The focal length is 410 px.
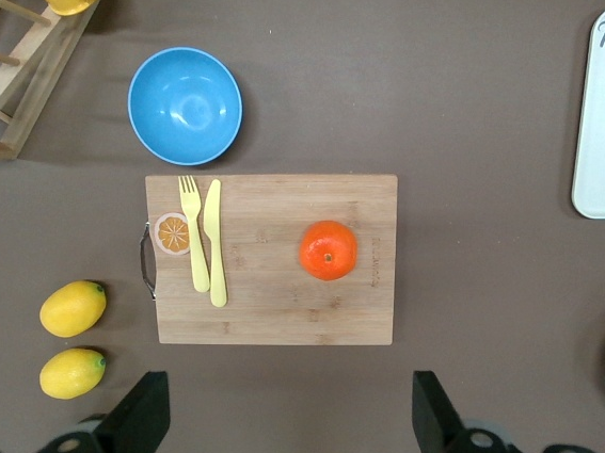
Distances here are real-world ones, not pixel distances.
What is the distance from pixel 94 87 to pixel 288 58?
25.5 cm

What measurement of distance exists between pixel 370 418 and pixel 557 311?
0.310 m

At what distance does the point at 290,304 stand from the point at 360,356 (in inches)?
5.10

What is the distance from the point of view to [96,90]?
0.541 meters

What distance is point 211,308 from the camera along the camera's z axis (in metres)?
0.579

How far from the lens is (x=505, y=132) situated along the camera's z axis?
0.525 metres

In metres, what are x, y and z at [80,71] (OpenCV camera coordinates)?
(-0.285, -0.199, 0.538)

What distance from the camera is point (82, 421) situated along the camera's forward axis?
24.88 inches

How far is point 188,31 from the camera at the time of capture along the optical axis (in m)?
0.522

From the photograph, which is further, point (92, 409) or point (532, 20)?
point (92, 409)

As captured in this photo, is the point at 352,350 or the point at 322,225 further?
the point at 352,350

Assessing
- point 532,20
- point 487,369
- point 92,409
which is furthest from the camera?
point 92,409

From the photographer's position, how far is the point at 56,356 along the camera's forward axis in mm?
579

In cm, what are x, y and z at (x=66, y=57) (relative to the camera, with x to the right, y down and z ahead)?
(-29.7, -21.4, 52.8)

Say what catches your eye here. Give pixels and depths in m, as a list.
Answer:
- lemons [73,308]: 0.542 m

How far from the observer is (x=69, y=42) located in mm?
517

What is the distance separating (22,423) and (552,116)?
876 millimetres

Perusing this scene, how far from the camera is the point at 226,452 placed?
2.081 feet
